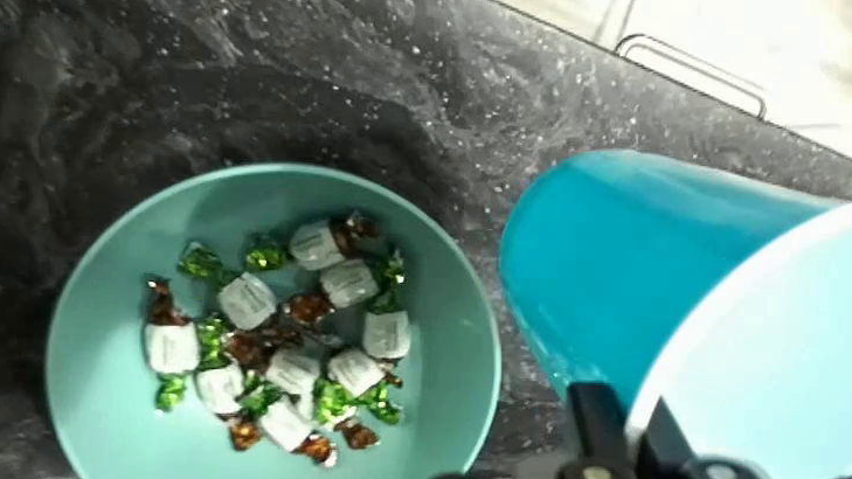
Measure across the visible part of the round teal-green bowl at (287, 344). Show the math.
Actual span ≈ 17.3 cm
Opposite edges: (72, 467), (457, 248)
Span in the image = sqrt((457 - 72)^2 + (467 - 248)^2) = 443 px
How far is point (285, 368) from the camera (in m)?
0.373
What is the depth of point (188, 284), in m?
0.371
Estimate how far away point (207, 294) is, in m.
0.375
